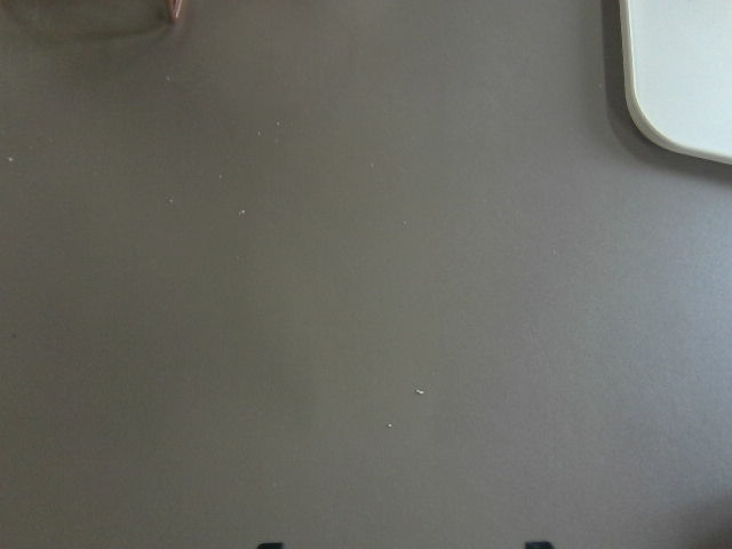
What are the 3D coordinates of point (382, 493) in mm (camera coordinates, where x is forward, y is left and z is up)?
(237, -7, -96)

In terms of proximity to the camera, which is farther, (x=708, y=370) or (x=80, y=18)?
(x=708, y=370)

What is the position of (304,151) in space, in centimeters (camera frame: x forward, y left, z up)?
(27.3, 3.2, 6.5)

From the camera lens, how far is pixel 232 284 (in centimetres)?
24.7

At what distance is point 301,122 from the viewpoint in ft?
0.906

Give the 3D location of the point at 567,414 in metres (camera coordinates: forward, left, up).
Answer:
(0.267, -0.101, -0.069)

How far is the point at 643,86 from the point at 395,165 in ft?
0.568

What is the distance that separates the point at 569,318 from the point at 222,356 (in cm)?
17.7

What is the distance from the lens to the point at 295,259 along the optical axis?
0.842 ft

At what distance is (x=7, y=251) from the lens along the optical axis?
22.8cm

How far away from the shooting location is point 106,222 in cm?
24.1

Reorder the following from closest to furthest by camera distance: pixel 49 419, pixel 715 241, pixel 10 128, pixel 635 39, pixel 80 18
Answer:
pixel 49 419 < pixel 10 128 < pixel 80 18 < pixel 715 241 < pixel 635 39

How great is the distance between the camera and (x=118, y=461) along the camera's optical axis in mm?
217

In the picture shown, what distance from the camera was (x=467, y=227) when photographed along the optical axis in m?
0.282

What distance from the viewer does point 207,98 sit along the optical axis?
0.879 feet

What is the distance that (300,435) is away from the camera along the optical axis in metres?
0.236

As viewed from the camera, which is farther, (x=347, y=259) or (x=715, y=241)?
(x=715, y=241)

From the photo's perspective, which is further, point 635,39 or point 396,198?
point 635,39

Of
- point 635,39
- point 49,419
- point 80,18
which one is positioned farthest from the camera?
point 635,39

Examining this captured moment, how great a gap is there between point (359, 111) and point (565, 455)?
0.674 ft

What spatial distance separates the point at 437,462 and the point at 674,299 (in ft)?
0.550

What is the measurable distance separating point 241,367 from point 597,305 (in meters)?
0.189

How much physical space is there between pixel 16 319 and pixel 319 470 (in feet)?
0.471
